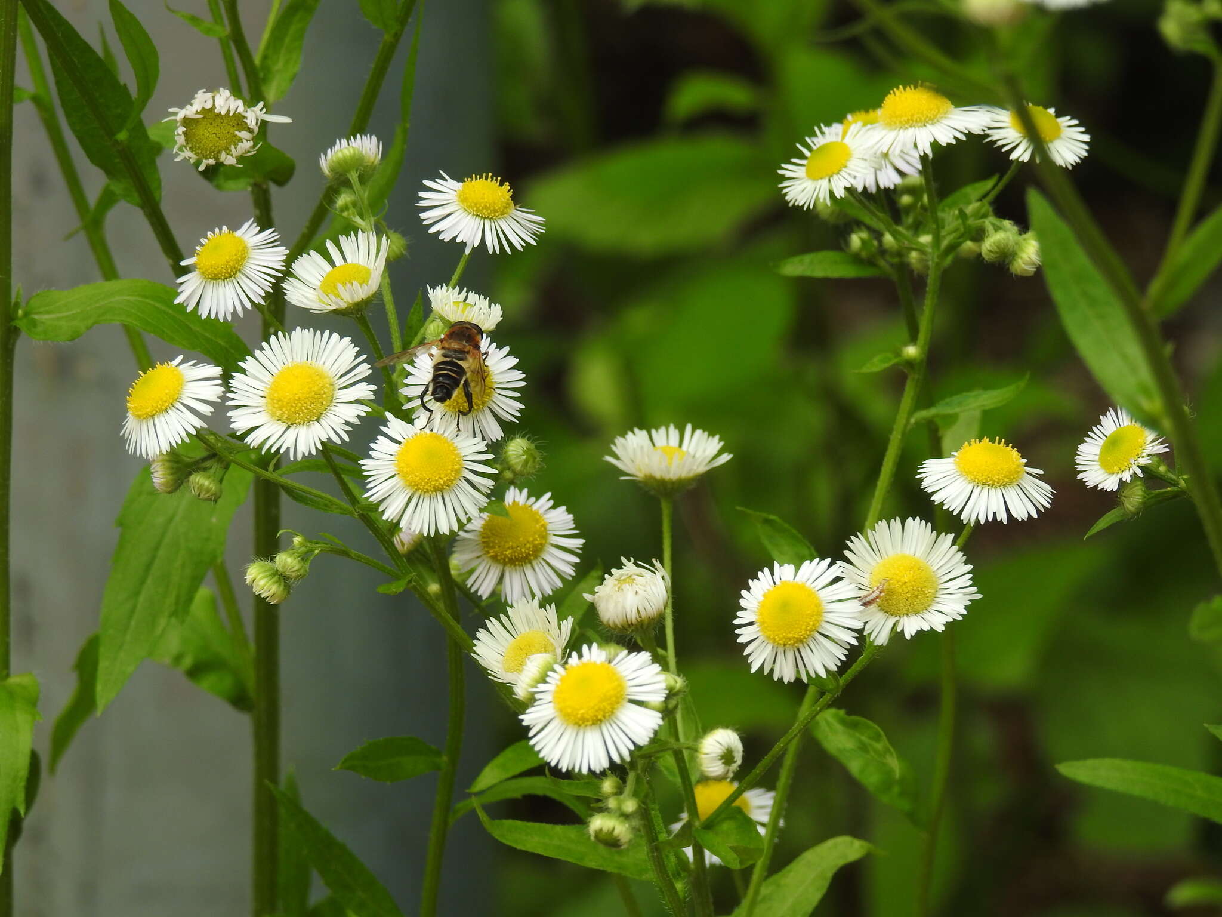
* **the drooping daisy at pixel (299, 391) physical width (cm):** 1.7
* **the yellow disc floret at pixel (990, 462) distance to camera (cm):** 22.4
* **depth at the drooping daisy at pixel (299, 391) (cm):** 21.3
